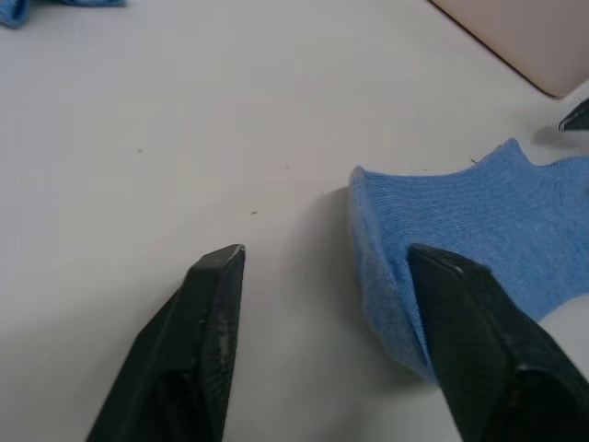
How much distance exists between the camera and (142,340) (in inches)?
2.45

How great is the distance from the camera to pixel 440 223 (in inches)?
5.41

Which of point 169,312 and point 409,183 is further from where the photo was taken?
point 409,183

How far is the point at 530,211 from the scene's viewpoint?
0.164 m

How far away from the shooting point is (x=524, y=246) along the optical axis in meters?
0.150

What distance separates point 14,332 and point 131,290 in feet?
0.086

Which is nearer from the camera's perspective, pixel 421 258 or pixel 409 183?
pixel 421 258

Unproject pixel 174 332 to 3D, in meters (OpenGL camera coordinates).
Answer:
(-0.020, -0.019, -0.062)

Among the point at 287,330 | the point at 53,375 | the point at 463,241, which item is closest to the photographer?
the point at 53,375

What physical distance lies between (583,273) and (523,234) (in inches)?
1.56

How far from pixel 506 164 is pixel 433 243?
79mm

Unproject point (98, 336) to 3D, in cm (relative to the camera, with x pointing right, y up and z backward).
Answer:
(-4.8, -2.9, -8.9)

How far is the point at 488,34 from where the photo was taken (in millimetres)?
345

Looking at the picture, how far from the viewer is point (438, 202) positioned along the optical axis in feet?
0.474

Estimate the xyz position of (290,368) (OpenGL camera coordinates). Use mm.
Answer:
(-1, -40, -98)

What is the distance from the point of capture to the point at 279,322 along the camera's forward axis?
10.5 centimetres

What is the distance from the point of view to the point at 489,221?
149 mm

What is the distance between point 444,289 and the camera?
76 mm

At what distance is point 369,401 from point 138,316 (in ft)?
0.218

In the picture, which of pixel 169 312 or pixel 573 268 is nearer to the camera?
pixel 169 312

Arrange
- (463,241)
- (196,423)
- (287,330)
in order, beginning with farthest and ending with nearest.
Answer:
(463,241)
(287,330)
(196,423)

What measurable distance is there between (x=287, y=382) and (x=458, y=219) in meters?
0.093

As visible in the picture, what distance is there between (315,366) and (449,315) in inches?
1.71
